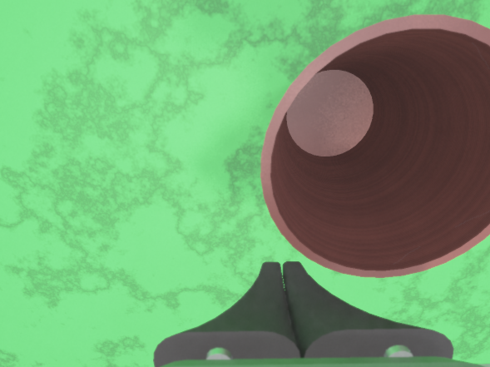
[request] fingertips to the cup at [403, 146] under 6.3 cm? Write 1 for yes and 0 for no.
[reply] 0
